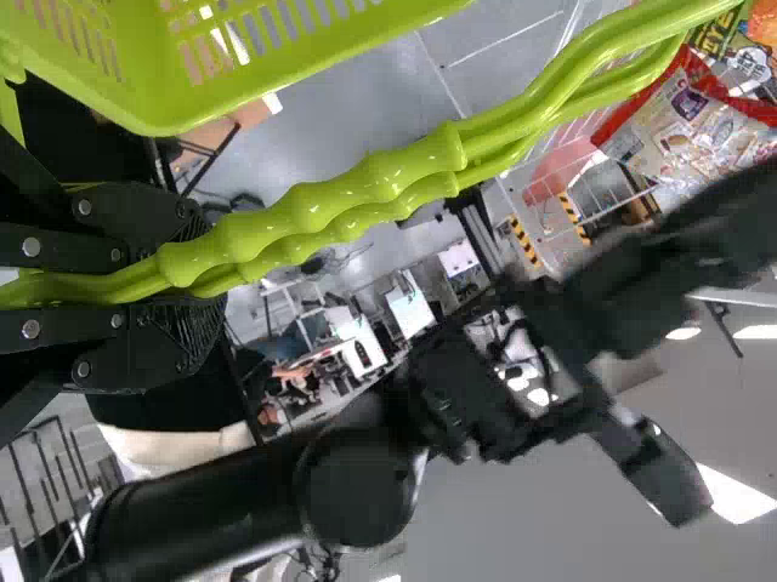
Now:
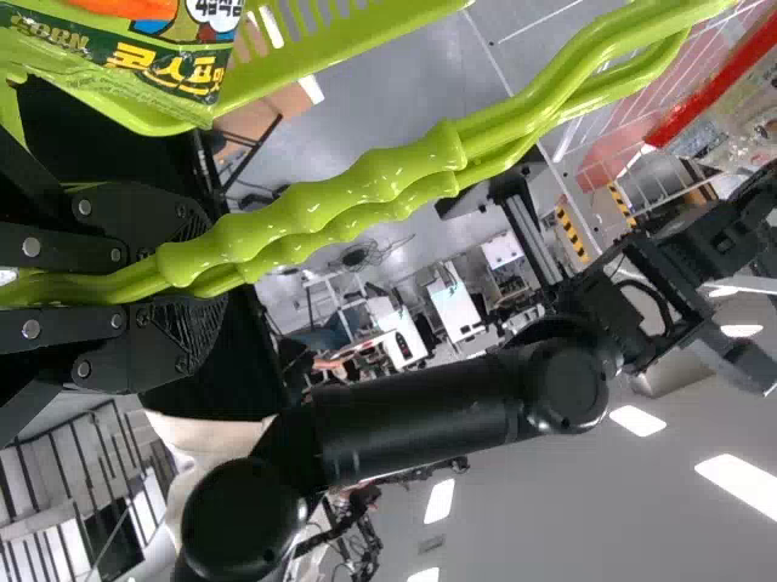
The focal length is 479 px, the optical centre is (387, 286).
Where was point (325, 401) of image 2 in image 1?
moved
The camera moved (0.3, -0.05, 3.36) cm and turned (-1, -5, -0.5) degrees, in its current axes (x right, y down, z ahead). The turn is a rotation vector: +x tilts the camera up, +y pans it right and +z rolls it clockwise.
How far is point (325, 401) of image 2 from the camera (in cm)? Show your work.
Match in image 1: it moved, so can't triangulate
Depth by eye ≈ 37.1 cm
